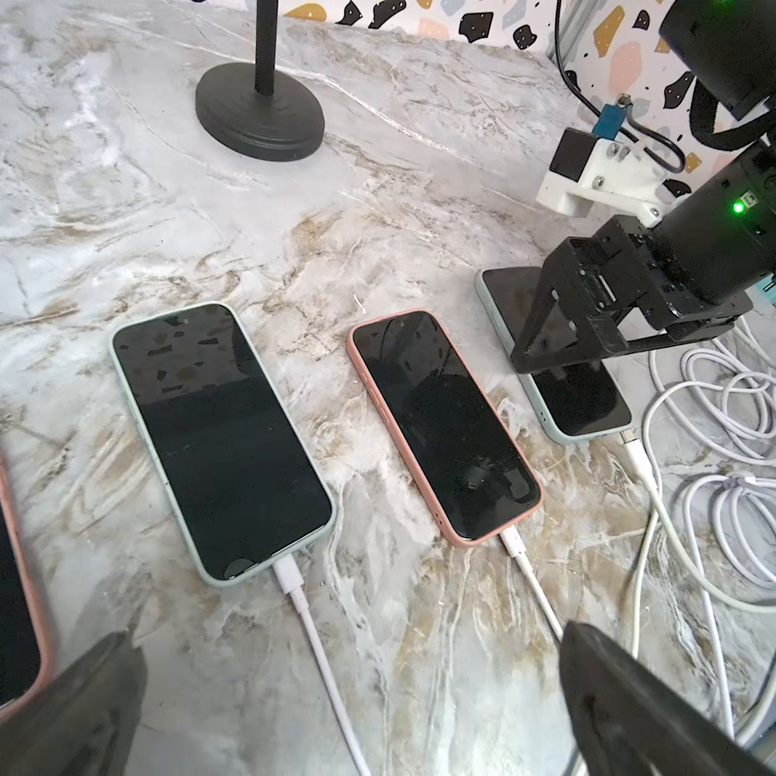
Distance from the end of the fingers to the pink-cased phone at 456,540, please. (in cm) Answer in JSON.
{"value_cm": 15.8}

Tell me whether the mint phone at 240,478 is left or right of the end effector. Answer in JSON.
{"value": "left"}

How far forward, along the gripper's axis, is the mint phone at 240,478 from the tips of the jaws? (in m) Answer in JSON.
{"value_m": 0.119}

